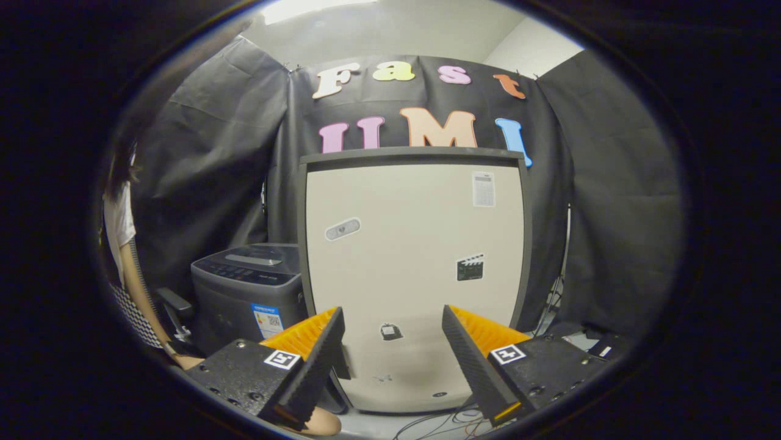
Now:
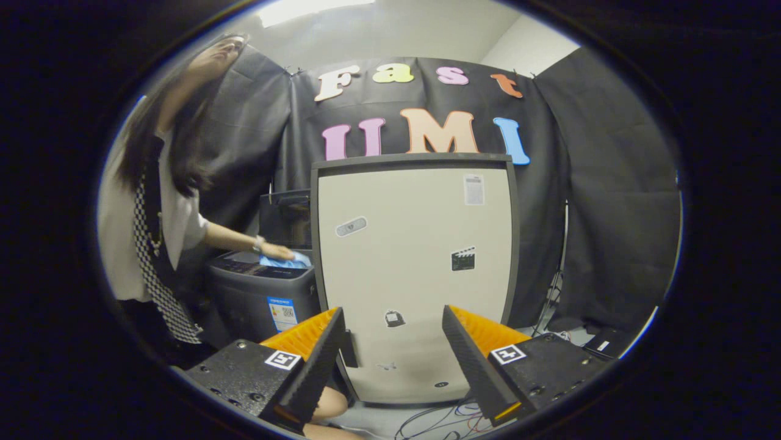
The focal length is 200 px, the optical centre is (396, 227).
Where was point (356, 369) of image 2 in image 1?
[349, 380]
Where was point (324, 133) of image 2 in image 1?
[321, 131]
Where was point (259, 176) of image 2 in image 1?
[252, 174]
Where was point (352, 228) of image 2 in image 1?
[343, 231]
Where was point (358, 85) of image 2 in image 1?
[357, 82]
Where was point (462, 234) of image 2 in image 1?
[468, 239]
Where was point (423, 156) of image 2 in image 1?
[428, 150]
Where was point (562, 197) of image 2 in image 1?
[565, 200]
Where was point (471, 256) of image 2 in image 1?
[479, 265]
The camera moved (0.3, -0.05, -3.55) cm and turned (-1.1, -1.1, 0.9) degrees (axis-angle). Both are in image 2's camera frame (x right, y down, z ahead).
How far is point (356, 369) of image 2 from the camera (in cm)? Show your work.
In image 1: (349, 380)
Lens distortion: too large to triangulate
Estimated depth ≈ 30.0 cm
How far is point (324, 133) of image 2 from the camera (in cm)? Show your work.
In image 1: (321, 131)
Lens distortion: too large to triangulate
Estimated depth ≈ 65.0 cm
